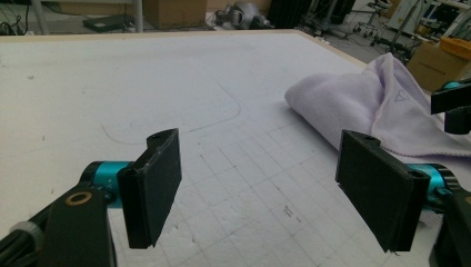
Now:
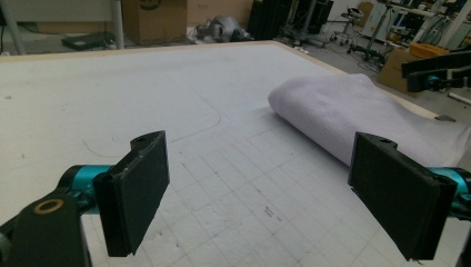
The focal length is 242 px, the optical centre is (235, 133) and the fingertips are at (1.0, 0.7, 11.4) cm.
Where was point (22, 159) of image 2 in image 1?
[42, 141]
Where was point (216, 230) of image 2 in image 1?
[233, 228]
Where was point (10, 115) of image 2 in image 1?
[32, 95]
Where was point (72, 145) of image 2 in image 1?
[91, 129]
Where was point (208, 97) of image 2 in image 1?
[228, 86]
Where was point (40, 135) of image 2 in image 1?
[60, 117]
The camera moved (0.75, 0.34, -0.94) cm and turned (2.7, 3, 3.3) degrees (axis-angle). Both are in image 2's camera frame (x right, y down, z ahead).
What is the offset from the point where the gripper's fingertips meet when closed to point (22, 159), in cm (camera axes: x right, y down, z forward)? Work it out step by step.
In image 1: (42, 141)
Lens distortion: small
With the camera's turn undone = (42, 141) rotated by (-2.7, -3, -3.3) degrees = (21, 165)
Shift in y = 165 - 159 = 6 px, too small to triangulate
Estimated depth ≈ 18.9 cm
Right of the camera ≈ -16.8 cm
Down from the camera ≈ 2.1 cm
From the fingertips = (right, down, depth) - fingertips = (-16.8, 2.1, 18.9) - (1.0, 0.7, 11.4) = (-17.8, 1.4, 7.5) cm
If I closed now, would that point be between the fingertips? no
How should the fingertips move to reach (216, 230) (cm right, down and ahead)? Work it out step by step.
In image 1: (233, 228)
Lens distortion: small, but the parallax is too slight for a reliable depth
Estimated depth ≈ 17.0 cm
Right of the camera = (x - centre x) × depth / focal length = (216 - 235) × 17.0 / 242 = -1.3 cm
Down from the camera = (y - centre y) × depth / focal length = (230 - 133) × 17.0 / 242 = 6.8 cm
From the fingertips = (right, down, depth) - fingertips = (-1.3, 6.8, 17.0) - (1.0, 0.7, 11.4) = (-2.3, 6.1, 5.6) cm
If I closed now, would that point be between the fingertips? no
